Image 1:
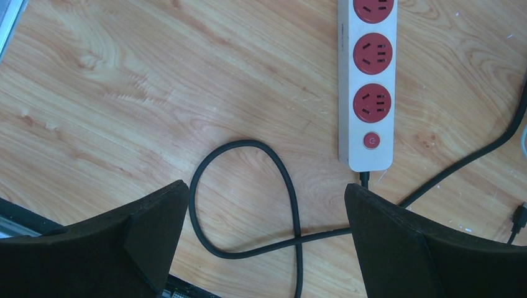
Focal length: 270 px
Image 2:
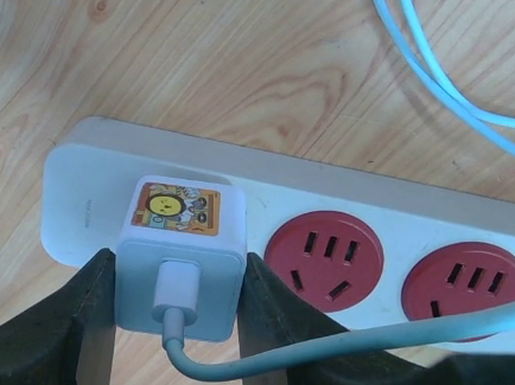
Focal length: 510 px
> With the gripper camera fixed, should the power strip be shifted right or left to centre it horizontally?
right
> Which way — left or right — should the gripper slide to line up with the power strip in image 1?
right
